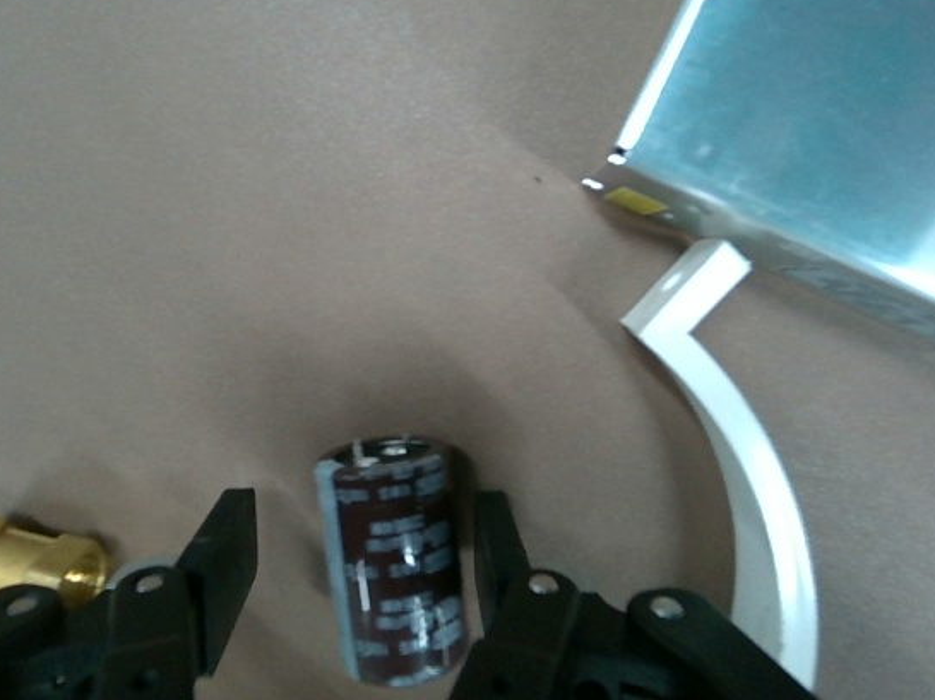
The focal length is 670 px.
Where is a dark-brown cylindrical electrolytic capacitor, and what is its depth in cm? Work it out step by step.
Pixel: (391, 562)
Edges: (330, 567), (458, 557)
Span in pixels = √((458 − 330)² + (567 − 557)²) = 128 px
Physical span ≈ 2.8 cm
Distance = focal length × physical span ÷ span in pixels = 670 × 2.8 ÷ 128 = 14.7 cm
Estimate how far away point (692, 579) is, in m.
0.156
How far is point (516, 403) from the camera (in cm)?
15.9
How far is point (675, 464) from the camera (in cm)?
15.5
